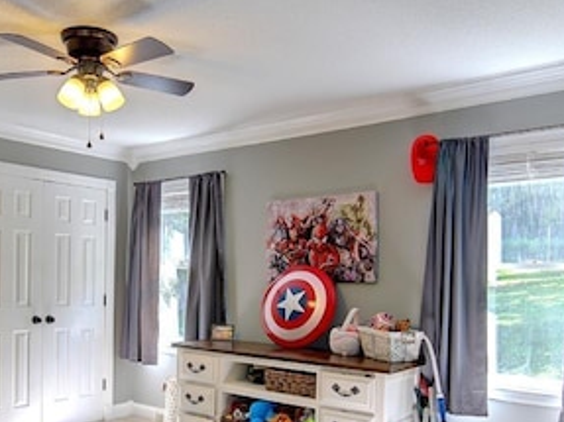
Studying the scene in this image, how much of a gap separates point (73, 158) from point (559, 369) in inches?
156

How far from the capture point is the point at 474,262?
351 centimetres

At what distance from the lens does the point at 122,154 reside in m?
5.27

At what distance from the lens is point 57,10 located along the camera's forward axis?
2.56 metres

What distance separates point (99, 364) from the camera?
193 inches

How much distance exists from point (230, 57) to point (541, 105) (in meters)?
1.76

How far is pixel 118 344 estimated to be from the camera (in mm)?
5087

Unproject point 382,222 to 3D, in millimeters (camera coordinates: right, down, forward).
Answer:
(652, 101, 3937)

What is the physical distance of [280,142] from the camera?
4.49m

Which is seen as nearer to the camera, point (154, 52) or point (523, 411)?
point (154, 52)

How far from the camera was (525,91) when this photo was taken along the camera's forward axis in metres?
3.52

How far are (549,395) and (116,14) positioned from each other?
9.75 feet

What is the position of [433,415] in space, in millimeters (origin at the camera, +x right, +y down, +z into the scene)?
(897, 1233, 3400)

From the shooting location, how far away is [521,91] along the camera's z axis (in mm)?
3533

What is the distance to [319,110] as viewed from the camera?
4.15 meters

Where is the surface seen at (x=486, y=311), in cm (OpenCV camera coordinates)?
(119, 61, 345)

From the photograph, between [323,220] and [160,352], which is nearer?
[323,220]

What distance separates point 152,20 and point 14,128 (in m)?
2.32

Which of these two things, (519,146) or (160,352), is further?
(160,352)

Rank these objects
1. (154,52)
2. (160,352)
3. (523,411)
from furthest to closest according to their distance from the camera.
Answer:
(160,352)
(523,411)
(154,52)

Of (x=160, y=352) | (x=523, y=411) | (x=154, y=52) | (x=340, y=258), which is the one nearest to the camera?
(x=154, y=52)

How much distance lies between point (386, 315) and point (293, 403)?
2.73 feet

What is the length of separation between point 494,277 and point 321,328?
114 centimetres
